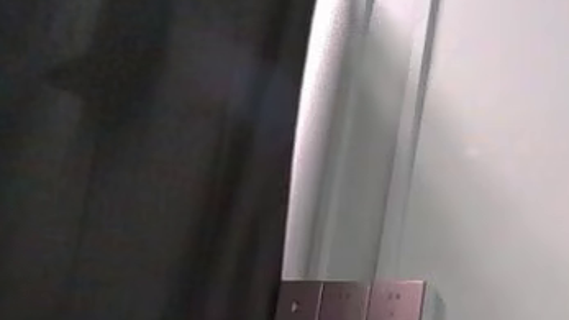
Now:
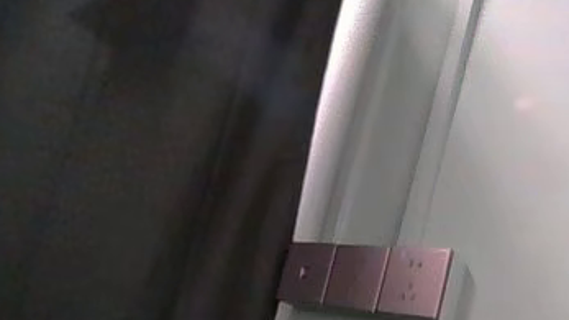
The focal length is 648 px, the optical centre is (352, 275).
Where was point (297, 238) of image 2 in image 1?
[286, 277]
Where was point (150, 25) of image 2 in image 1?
[142, 104]
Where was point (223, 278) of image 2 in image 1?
[224, 319]
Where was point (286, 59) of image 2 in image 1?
[261, 119]
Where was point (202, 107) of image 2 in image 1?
[193, 171]
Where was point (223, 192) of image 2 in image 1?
[218, 244]
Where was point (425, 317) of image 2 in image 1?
out of view
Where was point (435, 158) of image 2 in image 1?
[401, 200]
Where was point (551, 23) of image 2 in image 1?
[491, 79]
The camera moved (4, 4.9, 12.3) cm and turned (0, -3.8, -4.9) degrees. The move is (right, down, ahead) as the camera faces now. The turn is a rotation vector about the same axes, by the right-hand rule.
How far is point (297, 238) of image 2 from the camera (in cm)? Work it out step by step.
Match in image 1: (286, 277)
Lens distortion: small
With the camera's turn undone = (286, 277) rotated by (0, 3.8, 4.9) degrees = (329, 273)
Shift in y = 273 - 238 = 35 px
Pixels from centre = 273 - 275 = -2 px
Depth = (focal length * move down - pixels from centre * move ahead) / shift = (648 * 4.9 - (-2) * 12.3) / 35 = (3175.2 - (-24.6)) / 35 = 3199.8 / 35 = 91.4 cm
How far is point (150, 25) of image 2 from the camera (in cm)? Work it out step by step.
Match in image 1: (142, 104)
Lens distortion: small
With the camera's turn undone = (142, 104) rotated by (0, 3.8, 4.9) degrees = (203, 92)
Shift in y = 92 - 25 = 67 px
Pixels from centre = 92 - 275 = -183 px
Depth = (focal length * move down - pixels from centre * move ahead) / shift = (648 * 4.9 - (-183) * 12.3) / 67 = (3175.2 - (-2250.9)) / 67 = 5426.1 / 67 = 81.0 cm
